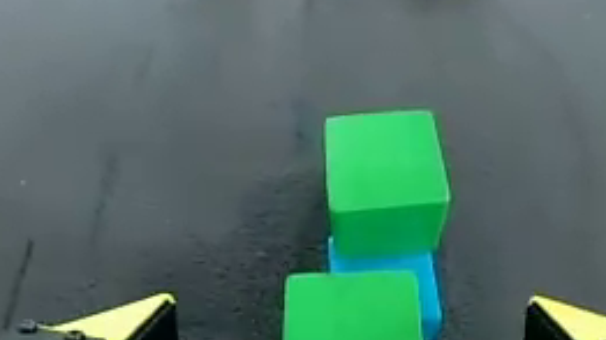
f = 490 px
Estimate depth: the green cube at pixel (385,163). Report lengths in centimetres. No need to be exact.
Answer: 13
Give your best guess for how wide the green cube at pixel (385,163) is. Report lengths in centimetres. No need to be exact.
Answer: 3
